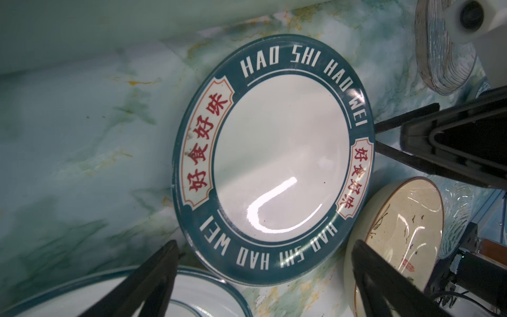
Give the along-axis distance from the fingertip plane to the teal-rimmed lettered plate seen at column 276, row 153. Answer in metres. Leave out the unit.
0.064
Camera view: the teal-rimmed lettered plate left or right of the gripper?
right
To point my fingers straight at the teal-rimmed lettered plate, up or down in my image?
up
